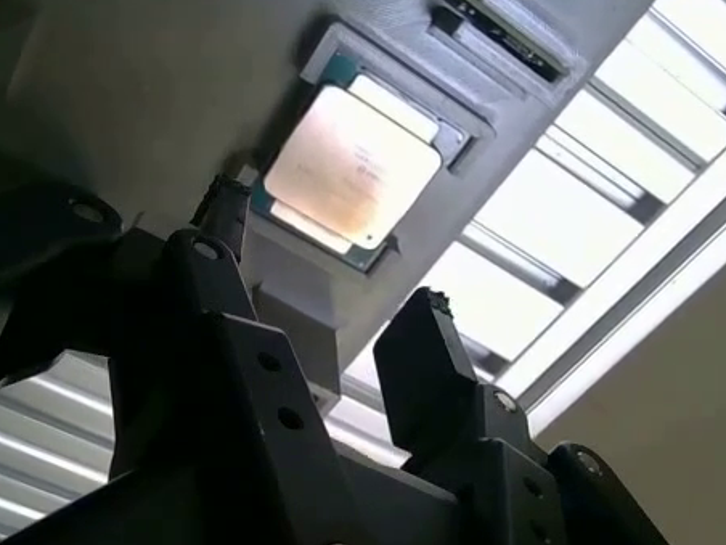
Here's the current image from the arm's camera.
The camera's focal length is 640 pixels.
**With the spot at pixel (405, 529) as zero, what's the depth of the spot at pixel (418, 431)? Roughly is fine.**
5 cm.

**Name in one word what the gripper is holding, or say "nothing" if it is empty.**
nothing

**Along the viewing direction, how far away is the cpu at (352, 168)? Roughly is fine.**
19 cm.

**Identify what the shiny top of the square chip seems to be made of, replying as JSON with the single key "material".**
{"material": "metal"}

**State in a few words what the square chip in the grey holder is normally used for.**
processing data in a computer

